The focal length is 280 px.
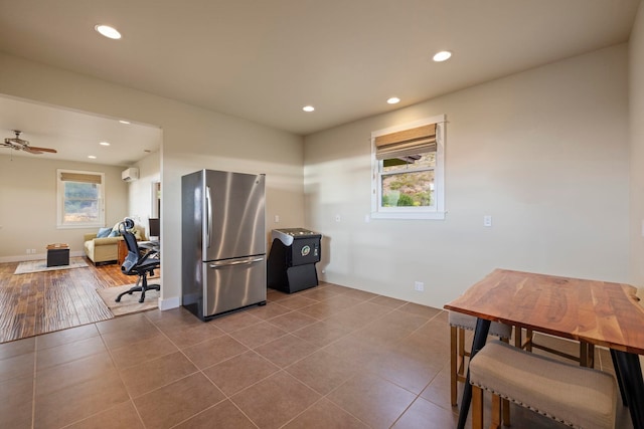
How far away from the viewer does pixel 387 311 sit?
11.0 ft

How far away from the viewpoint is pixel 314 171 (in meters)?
4.94

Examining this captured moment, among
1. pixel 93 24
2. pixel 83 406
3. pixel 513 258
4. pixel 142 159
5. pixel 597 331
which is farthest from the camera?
pixel 142 159

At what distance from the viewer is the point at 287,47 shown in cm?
241

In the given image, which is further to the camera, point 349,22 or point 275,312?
point 275,312

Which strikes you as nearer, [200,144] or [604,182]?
[604,182]

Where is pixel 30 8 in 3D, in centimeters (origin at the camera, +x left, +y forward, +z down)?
(202, 192, -143)

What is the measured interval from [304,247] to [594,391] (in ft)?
11.4

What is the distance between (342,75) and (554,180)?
2.32 m

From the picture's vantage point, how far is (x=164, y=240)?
3467mm

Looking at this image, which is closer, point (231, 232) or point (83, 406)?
point (83, 406)

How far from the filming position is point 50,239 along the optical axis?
7.41m

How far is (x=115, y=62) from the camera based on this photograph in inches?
103

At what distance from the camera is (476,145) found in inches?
123

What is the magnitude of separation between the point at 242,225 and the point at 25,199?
756 centimetres

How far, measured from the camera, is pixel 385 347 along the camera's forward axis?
251 centimetres

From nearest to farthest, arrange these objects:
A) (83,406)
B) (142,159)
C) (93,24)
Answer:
(83,406) < (93,24) < (142,159)

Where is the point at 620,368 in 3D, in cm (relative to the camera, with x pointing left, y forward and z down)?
(-143, 133, 74)

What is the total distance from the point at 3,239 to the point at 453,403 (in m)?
10.1

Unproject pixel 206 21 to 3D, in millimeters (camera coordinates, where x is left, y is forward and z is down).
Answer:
(867, 2078, -1454)

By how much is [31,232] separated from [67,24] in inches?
306

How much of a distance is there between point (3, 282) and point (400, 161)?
6.99 m

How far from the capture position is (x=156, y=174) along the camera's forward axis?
641 cm
